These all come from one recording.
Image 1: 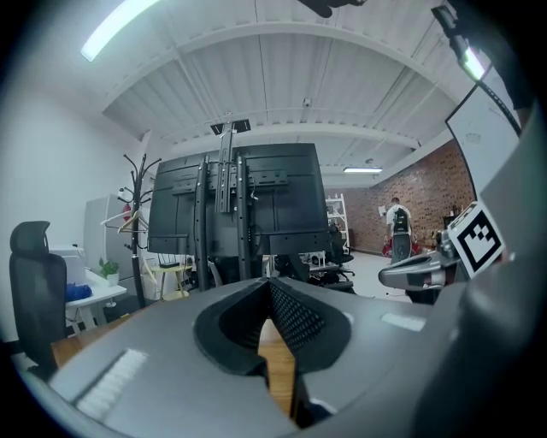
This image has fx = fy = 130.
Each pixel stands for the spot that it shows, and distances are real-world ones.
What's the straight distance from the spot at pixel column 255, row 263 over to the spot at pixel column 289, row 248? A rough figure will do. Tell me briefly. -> 0.5 m
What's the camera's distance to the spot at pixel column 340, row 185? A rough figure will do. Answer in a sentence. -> The depth is 3.6 m.
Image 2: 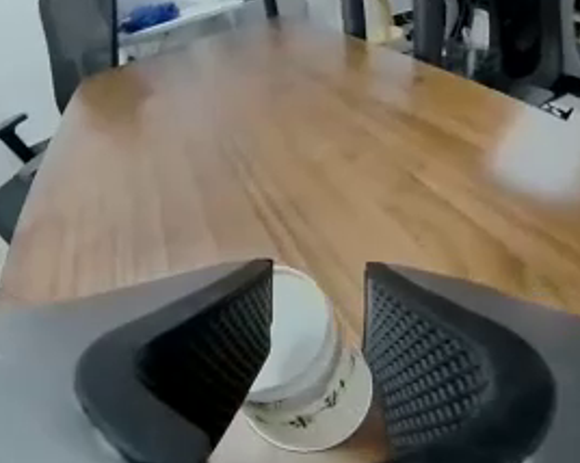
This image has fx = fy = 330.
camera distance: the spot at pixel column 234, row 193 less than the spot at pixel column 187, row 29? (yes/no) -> Yes
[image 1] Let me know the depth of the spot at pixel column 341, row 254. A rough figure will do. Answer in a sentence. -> It's 2.4 m away.
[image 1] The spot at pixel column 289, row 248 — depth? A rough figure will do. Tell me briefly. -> About 0.6 m from the camera.
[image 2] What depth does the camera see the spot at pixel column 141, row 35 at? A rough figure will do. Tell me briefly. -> About 0.9 m.
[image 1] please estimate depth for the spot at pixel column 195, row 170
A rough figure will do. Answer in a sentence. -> The depth is 0.7 m.
